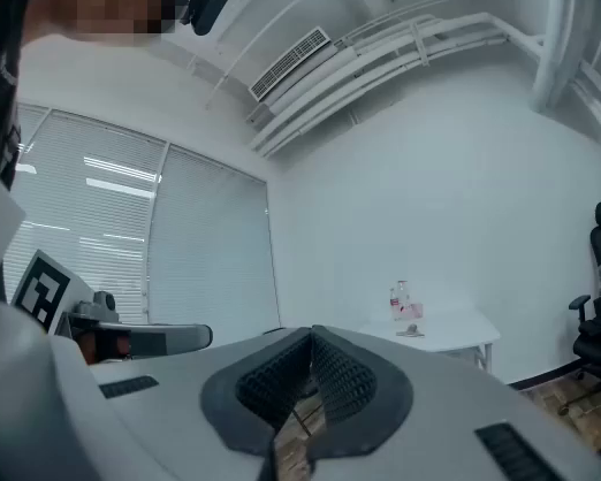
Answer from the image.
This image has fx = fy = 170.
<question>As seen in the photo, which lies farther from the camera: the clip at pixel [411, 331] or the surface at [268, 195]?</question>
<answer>That would be the surface at [268, 195].</answer>
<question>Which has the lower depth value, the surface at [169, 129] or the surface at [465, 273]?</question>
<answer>Closer: the surface at [465, 273]</answer>
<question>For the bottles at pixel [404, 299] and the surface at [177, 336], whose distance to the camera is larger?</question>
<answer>The farther one is the bottles at pixel [404, 299].</answer>
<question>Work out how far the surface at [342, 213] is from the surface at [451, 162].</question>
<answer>Somewhere around 1040 millimetres.</answer>
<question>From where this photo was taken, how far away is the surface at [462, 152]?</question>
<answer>Its depth is about 945 millimetres.</answer>
